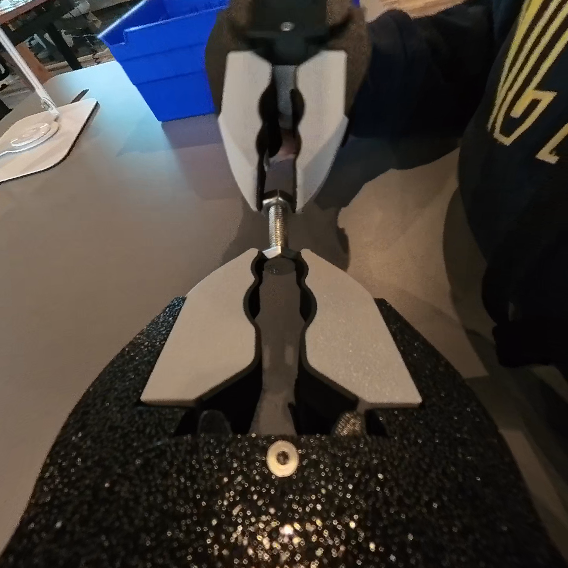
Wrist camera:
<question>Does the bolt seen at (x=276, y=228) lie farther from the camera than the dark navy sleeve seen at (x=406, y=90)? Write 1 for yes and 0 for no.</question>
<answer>0</answer>
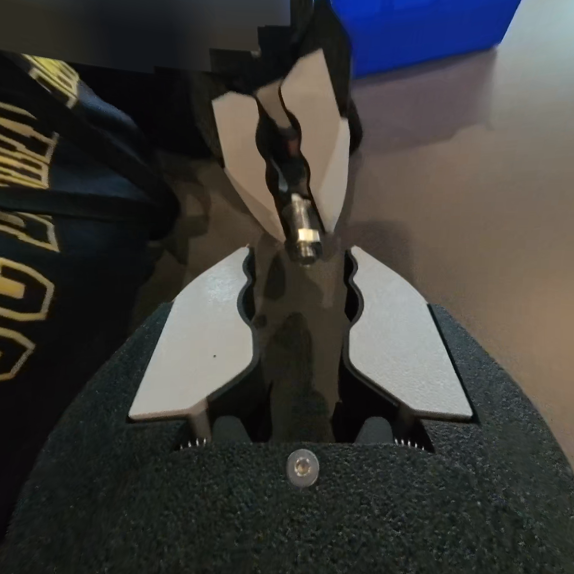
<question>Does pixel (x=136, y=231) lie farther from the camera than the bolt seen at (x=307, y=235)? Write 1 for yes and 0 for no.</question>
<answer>1</answer>
